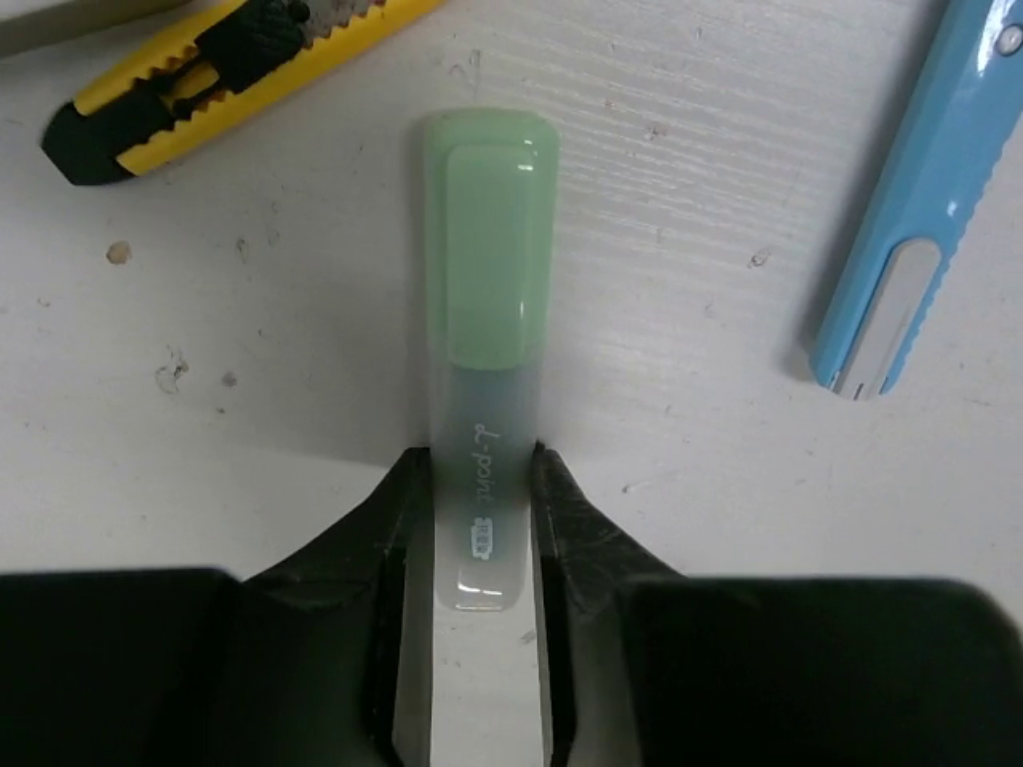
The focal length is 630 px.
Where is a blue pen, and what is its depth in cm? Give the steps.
Pixel: (913, 208)
Edges: (880, 178), (972, 214)
Apparent size = √((972 - 880)² + (214 - 178)²) = 99 px
Real size ≈ 1.8 cm
Distance from the camera = focal length × real size / apparent size = 630 × 1.8 / 99 = 11.5 cm
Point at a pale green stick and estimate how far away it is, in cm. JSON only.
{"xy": [488, 272], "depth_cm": 11.7}
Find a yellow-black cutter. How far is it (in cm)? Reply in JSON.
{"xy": [208, 72], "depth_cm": 10.3}
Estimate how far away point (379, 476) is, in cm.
15.2
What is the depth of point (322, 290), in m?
0.127
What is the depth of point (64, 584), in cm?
3.4
